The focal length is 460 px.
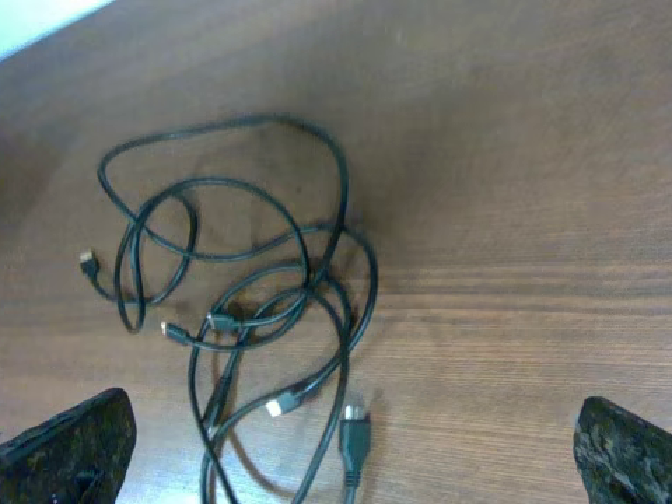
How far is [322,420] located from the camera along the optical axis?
1.069 ft

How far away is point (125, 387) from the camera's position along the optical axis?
17.22 inches

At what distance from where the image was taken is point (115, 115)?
21.39 inches

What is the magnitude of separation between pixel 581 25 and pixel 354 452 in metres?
0.319

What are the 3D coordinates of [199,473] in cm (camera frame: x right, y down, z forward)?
(-11.0, 17.9, 37.2)

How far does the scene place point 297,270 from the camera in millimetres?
364

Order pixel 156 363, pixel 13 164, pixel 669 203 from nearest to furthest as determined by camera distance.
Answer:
1. pixel 669 203
2. pixel 156 363
3. pixel 13 164

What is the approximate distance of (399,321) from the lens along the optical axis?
31.1 cm

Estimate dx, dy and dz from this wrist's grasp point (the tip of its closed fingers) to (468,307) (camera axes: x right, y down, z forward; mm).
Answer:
(81, 1, 195)

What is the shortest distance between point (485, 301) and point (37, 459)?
0.257 metres

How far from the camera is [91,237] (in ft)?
1.694

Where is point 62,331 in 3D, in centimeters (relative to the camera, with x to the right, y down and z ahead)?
(-29.7, 8.6, 50.6)

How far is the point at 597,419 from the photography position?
8.6cm

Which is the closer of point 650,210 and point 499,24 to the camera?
point 650,210

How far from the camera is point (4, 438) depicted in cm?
51.8

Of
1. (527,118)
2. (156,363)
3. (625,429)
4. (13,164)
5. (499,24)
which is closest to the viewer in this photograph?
(625,429)

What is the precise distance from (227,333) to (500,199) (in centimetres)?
24.3

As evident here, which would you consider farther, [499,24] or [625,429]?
[499,24]

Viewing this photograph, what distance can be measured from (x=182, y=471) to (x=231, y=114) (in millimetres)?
321

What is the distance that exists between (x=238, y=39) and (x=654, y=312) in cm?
42.9

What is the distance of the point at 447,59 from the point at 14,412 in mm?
576

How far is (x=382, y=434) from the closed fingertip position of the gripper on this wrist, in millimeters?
225

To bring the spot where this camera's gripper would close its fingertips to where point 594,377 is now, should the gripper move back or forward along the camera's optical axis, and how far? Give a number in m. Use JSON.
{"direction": "forward", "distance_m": 0.151}

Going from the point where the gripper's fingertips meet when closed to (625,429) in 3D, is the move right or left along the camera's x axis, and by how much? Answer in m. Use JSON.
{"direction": "right", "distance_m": 0.046}

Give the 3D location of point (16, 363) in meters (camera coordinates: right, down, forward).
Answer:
(-0.368, 0.128, 0.539)

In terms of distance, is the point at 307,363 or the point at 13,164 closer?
the point at 307,363

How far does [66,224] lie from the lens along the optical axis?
54.6cm
